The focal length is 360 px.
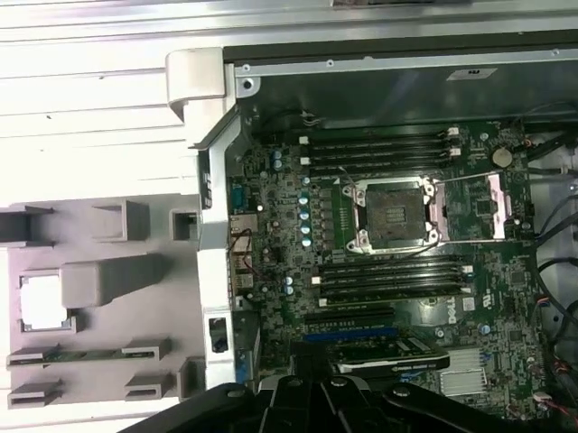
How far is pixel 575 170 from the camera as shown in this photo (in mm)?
382

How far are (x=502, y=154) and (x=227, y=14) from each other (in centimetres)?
32.5

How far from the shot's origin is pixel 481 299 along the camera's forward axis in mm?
360

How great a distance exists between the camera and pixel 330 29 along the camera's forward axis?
1.272 feet

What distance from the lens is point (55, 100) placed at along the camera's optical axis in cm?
37.8

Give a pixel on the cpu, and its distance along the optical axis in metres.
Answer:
[43, 300], 0.348 metres

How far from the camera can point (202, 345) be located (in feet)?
1.195

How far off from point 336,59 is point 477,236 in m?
0.249

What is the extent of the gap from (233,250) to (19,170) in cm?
25.1

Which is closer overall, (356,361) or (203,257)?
(203,257)

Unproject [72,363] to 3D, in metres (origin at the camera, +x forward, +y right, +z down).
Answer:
(0.358, -0.218, 0.144)

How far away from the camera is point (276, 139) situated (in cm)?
36.3

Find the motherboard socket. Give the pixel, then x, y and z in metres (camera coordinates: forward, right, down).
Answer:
(395, 211), at (0.360, 0.108, -0.010)

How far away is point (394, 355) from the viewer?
0.293 m

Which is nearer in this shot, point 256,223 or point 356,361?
point 356,361

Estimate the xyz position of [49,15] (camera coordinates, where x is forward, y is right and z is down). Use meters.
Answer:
(0.381, -0.257, -0.222)

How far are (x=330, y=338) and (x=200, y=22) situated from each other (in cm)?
36.0

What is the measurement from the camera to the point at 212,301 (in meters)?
0.205

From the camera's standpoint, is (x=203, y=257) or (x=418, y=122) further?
(x=418, y=122)
